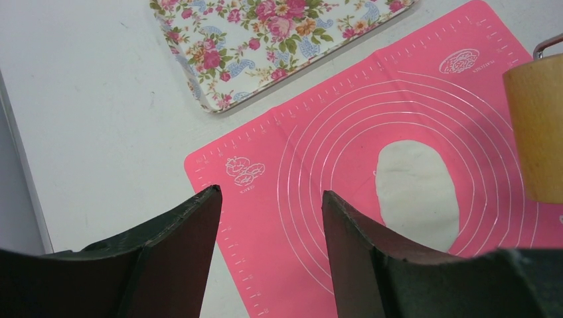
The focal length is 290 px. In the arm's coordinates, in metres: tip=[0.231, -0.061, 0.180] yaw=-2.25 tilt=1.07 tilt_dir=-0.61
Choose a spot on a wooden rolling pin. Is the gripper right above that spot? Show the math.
Wooden rolling pin: at (532, 79)
Spot straight below the gripper: (296, 206)
Offset right in the picture ≈ 0.161 m
Offset up in the picture ≈ 0.075 m
Picture right, in the arm's axes = (cos(yaw), sin(yaw)) = (cos(-2.25), sin(-2.25)) = (-0.628, -0.778)
Picture up, in the arm's axes = (-sin(yaw), cos(yaw)) = (0.778, -0.628)
Move = offset right · picture right + offset up · picture up = 0.161 · (-0.628, -0.778) + 0.075 · (0.778, -0.628) = (-0.043, -0.172) m
Target = tip + move = (0.231, -0.061) + (-0.043, -0.172) = (0.188, -0.233) m
Distance to move = √((-0.043)² + (-0.172)²) = 0.177 m
Lined up (within 0.02 m)? 0.177 ≥ 0.02, so no
